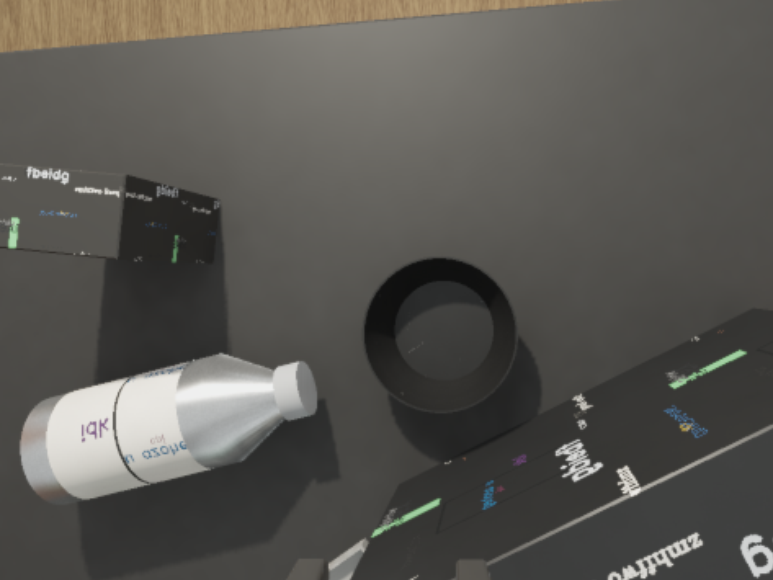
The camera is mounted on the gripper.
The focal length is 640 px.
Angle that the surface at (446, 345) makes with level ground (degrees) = 0
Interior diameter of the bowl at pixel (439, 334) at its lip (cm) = 8.2
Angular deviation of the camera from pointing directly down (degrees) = 11
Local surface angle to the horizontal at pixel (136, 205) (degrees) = 90
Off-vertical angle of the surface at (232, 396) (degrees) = 54
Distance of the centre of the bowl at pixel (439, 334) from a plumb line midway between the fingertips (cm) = 2.8
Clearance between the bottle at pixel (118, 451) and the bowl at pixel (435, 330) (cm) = 3.6
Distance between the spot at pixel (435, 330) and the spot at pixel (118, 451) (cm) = 17.7
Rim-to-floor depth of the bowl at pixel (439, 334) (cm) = 2.5
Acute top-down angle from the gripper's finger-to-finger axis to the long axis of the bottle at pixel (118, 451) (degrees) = 15
